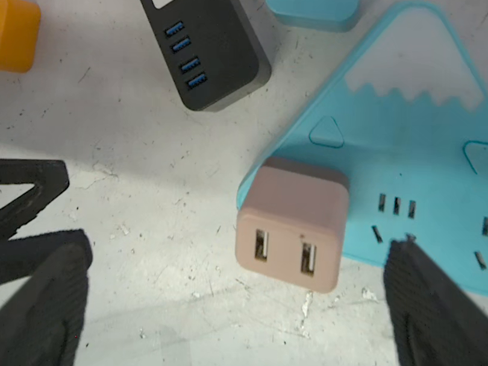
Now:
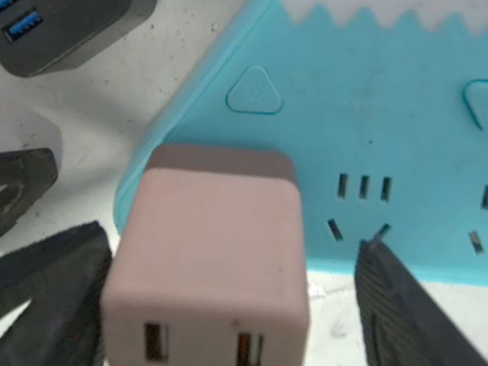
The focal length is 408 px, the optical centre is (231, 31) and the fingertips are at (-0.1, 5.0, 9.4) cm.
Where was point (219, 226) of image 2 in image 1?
[297, 197]
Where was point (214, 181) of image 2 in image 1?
[297, 178]
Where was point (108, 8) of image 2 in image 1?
[244, 76]
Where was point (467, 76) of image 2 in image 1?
[465, 138]
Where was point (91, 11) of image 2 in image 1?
[234, 76]
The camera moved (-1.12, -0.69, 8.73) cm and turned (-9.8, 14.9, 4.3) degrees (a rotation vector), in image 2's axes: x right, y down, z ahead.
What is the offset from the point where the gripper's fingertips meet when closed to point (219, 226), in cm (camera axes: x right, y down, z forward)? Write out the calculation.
In image 1: (297, 197)
Lens distortion: small
With the camera's turn undone = (297, 197) rotated by (9.8, -14.9, -4.3) degrees = (198, 118)
Shift in y = 118 − 226 = -108 px
Pixels from centre = 118 − 31 = 87 px
Depth = (focal length × move down − pixels from centre × move ahead) ÷ shift = (408 × (-0.69) − 87 × 8.73) ÷ (-108) = (-281.52 − 759.51) ÷ (-108) = -1041.03 ÷ (-108) = 9.6 cm
Right of the camera ≈ -0.3 cm
Down from the camera ≈ 4.3 cm
From the fingertips = (right, down, depth) − fingertips = (-0.3, 4.3, 9.6) − (-0.1, 5.0, 9.4) = (-0.2, -0.7, 0.2) cm
Between the fingers? maybe
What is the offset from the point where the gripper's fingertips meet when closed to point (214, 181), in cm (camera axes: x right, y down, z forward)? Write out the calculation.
In image 1: (297, 178)
Lens distortion: small, but non-square pixels can throw off triangulation
Depth ≈ 10.1 cm
Right of the camera ≈ -0.4 cm
Down from the camera ≈ 3.5 cm
From the fingertips = (right, down, depth) − fingertips = (-0.4, 3.5, 10.1) − (-0.1, 5.0, 9.4) = (-0.3, -1.5, 0.7) cm
Between the fingers? maybe
